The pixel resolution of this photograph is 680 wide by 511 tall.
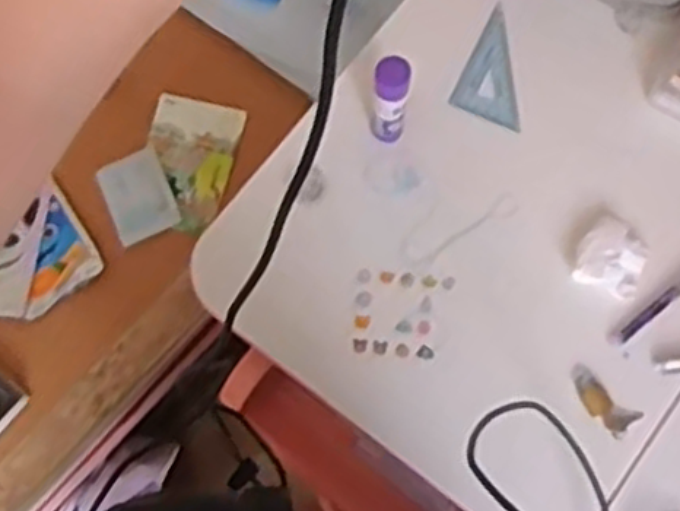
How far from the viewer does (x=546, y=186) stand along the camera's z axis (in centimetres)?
86.6

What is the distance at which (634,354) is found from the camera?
2.719ft

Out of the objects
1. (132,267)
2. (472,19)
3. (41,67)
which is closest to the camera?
(41,67)

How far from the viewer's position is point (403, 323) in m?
0.84

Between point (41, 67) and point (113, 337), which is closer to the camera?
point (41, 67)

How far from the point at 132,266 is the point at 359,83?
32.0 centimetres

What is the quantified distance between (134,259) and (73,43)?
2.624 ft

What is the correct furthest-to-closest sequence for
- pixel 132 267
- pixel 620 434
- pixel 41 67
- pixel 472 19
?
1. pixel 132 267
2. pixel 472 19
3. pixel 620 434
4. pixel 41 67

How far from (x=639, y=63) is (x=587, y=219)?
15.9 centimetres

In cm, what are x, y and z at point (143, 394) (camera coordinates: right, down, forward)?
(-20.1, 14.2, 100.1)

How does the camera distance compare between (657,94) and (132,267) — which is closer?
(657,94)

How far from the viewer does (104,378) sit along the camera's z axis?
99.2cm

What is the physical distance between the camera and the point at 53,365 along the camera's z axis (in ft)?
3.31

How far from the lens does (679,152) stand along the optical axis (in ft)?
2.85

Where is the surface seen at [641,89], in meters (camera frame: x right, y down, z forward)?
(0.273, -0.150, 0.881)

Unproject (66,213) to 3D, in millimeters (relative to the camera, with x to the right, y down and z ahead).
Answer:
(-294, -45, 1042)

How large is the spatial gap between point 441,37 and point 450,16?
2.5 centimetres

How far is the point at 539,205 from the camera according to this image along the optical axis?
0.86m

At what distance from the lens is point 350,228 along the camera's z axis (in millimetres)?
863

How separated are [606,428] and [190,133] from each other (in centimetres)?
54.2

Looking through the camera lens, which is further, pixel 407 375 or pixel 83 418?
pixel 83 418

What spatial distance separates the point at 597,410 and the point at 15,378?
0.58 metres

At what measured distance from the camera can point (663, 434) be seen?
812mm
